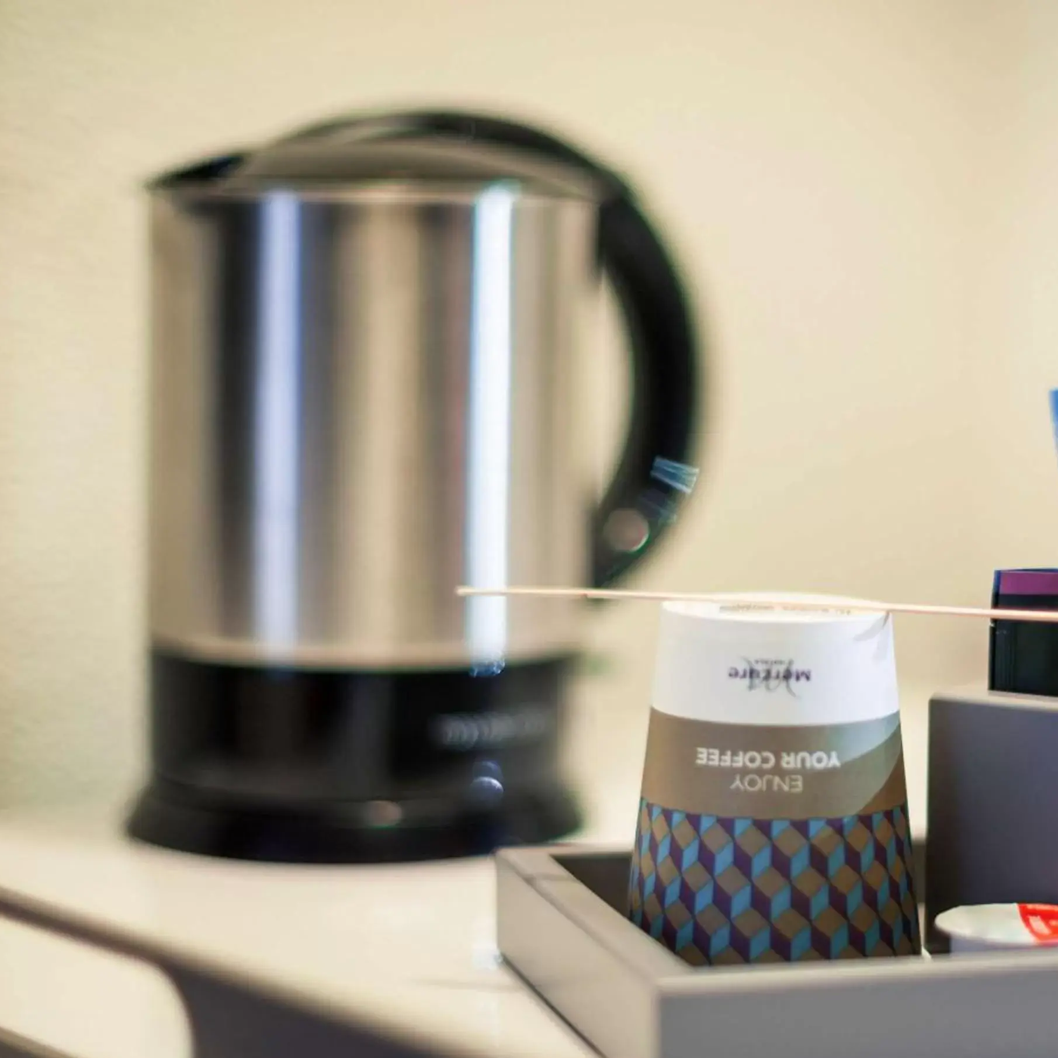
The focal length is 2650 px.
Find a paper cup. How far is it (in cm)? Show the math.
Location: (774, 789)
Opposite edges: (771, 610), (778, 961)
Size in the image = sqrt((778 - 771)^2 + (961 - 610)^2) = 351 px
Physical size: about 8.6 cm
Depth = focal length * physical size / size in the image = 2650 * 8.6 / 351 = 64.9 cm
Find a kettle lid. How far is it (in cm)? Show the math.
Location: (405, 160)
Opposite edges: (149, 184), (618, 181)
Size in the image = sqrt((618 - 149)^2 + (184 - 181)^2) = 469 px
Physical size: about 14.6 cm
Depth = focal length * physical size / size in the image = 2650 * 14.6 / 469 = 82.5 cm
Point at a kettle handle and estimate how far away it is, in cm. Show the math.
Location: (639, 311)
Opposite edges: (496, 118), (685, 496)
Size in the image = sqrt((685 - 496)^2 + (496 - 118)^2) = 423 px
Physical size: about 14.5 cm
Depth = focal length * physical size / size in the image = 2650 * 14.5 / 423 = 90.8 cm
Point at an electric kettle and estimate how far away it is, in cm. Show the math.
Location: (387, 479)
Opposite edges: (319, 857), (455, 116)
Size in the image = sqrt((455 - 319)^2 + (857 - 116)^2) = 753 px
Physical size: about 23.5 cm
Depth = focal length * physical size / size in the image = 2650 * 23.5 / 753 = 82.7 cm
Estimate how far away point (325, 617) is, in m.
0.821
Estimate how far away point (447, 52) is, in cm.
102.2
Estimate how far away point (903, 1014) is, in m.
0.617
